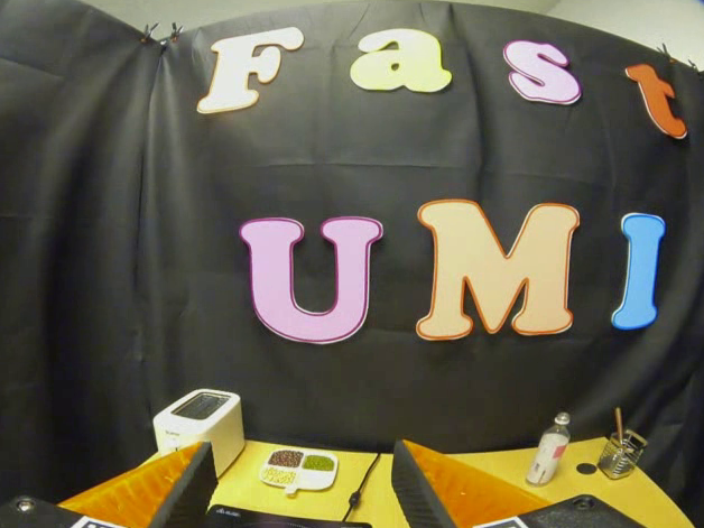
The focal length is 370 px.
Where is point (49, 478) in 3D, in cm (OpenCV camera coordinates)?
(-70.6, 57.9, 46.8)

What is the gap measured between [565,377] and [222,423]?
0.733 m

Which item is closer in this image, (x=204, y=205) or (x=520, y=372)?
(x=520, y=372)

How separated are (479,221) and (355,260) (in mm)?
257

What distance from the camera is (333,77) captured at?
2.314 feet

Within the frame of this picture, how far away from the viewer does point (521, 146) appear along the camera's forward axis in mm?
647

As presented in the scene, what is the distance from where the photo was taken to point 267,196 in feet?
2.398

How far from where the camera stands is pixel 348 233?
69.6 centimetres

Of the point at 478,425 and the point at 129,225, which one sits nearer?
the point at 478,425

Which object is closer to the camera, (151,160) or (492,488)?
(492,488)

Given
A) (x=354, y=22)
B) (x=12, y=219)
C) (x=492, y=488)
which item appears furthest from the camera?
(x=354, y=22)

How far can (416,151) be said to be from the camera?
2.224 feet

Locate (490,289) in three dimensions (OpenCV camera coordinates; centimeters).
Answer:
(27.1, 5.3, 65.9)

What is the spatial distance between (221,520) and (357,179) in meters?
0.733

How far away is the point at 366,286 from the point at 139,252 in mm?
571

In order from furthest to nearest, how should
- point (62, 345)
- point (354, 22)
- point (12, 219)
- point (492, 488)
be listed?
point (354, 22)
point (62, 345)
point (12, 219)
point (492, 488)

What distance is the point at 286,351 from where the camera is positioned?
731 millimetres

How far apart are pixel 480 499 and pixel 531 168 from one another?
71.5 cm

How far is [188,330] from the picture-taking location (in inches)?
30.14

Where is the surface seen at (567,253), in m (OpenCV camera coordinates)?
(0.444, -0.031, 0.638)

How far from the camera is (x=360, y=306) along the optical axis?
0.702 metres

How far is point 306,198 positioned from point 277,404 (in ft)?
1.692

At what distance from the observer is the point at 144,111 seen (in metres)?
0.802
